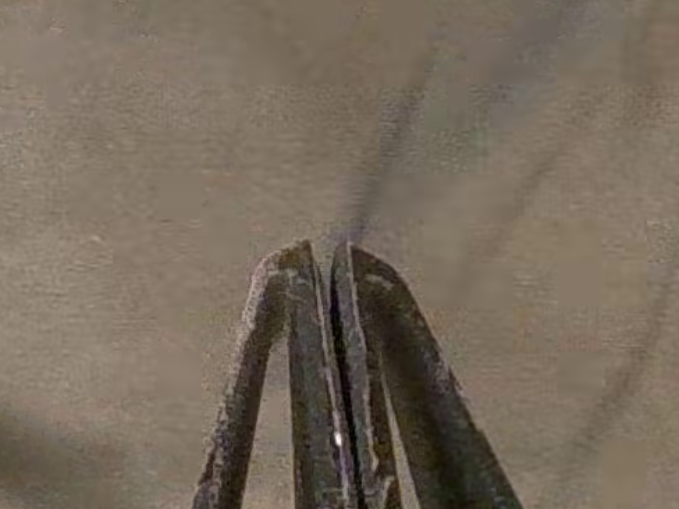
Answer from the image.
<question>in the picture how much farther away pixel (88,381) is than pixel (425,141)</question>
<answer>0.9 in</answer>
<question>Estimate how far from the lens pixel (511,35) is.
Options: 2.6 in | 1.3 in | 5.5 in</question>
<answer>5.5 in</answer>
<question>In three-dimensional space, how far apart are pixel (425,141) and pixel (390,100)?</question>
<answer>0.3 in</answer>
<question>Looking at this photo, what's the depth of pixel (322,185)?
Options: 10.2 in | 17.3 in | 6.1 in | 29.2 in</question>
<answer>6.1 in</answer>
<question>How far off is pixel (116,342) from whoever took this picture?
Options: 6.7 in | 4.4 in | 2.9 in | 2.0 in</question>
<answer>6.7 in</answer>
